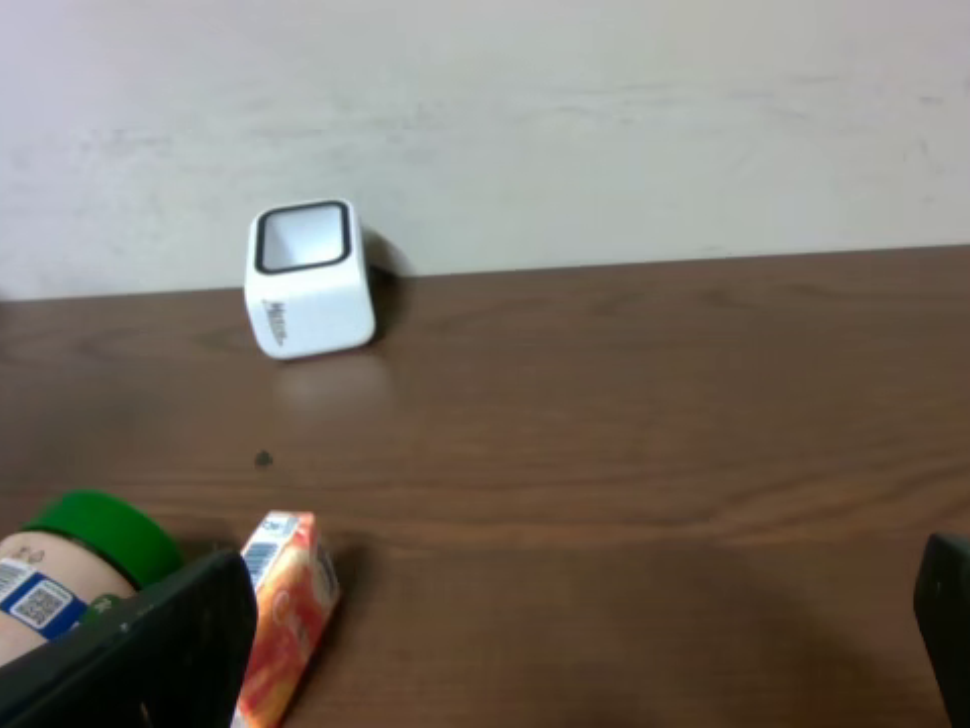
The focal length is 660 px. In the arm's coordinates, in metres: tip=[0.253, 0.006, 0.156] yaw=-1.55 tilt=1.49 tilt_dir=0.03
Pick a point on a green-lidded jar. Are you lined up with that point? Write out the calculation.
Green-lidded jar: at (91, 549)
Where the gripper would land if lowered straight down: below the image
Error right in the image: about -0.202 m
Error up in the image: about 0.121 m
Image right, in the arm's axes = (cos(yaw), sin(yaw)) = (cos(-1.55), sin(-1.55)) = (0.021, -1.000)
Image up, in the arm's axes = (-sin(yaw), cos(yaw)) = (1.000, 0.021)
Move = error right * image right + error up * image up = -0.202 * (0.021, -1.000) + 0.121 * (1.000, 0.021) = (0.117, 0.205) m
New position = tip + move = (0.253, 0.006) + (0.117, 0.205) = (0.370, 0.211) m
Distance to move = sqrt(0.117^2 + 0.205^2) = 0.236 m
Lined up (within 0.02 m)? 0.236 >= 0.02, so no
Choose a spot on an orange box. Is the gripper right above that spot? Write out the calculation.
Orange box: at (285, 555)
Where the gripper would land if lowered straight down: below the image
Error right in the image: about -0.124 m
Error up in the image: about 0.120 m
Image right, in the arm's axes = (cos(yaw), sin(yaw)) = (cos(-1.55), sin(-1.55)) = (0.021, -1.000)
Image up, in the arm's axes = (-sin(yaw), cos(yaw)) = (1.000, 0.021)
Move = error right * image right + error up * image up = -0.124 * (0.021, -1.000) + 0.120 * (1.000, 0.021) = (0.117, 0.127) m
New position = tip + move = (0.253, 0.006) + (0.117, 0.127) = (0.370, 0.133) m
Distance to move = sqrt(0.117^2 + 0.127^2) = 0.173 m
Lined up (within 0.02 m)? 0.173 >= 0.02, so no
